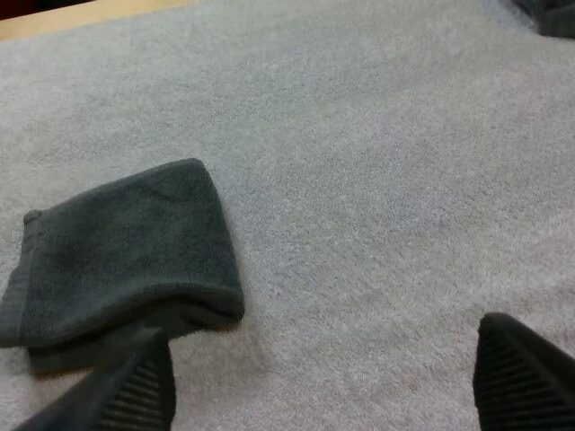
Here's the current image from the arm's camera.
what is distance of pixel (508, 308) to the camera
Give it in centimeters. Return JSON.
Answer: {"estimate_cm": 35.3}
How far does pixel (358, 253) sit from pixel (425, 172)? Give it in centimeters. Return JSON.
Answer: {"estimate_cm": 9.6}
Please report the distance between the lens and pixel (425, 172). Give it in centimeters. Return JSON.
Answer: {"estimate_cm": 43.6}
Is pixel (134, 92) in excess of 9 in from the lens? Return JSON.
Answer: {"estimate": true}
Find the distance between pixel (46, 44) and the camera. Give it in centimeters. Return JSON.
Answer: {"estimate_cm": 59.8}
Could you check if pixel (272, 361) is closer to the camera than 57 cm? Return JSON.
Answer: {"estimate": true}
